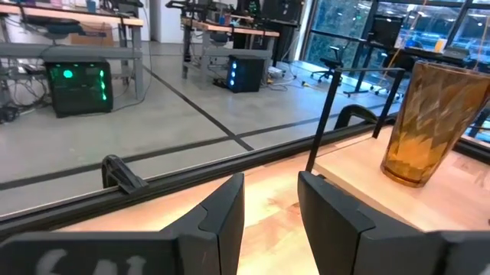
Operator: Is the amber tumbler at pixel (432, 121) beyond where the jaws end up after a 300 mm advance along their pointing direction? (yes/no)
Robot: no
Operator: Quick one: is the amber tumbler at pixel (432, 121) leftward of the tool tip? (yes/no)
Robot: no
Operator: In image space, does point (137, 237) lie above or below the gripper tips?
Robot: below
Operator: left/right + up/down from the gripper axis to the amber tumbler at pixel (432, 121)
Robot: right 212 mm and down 25 mm
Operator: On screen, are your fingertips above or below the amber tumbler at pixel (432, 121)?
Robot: below
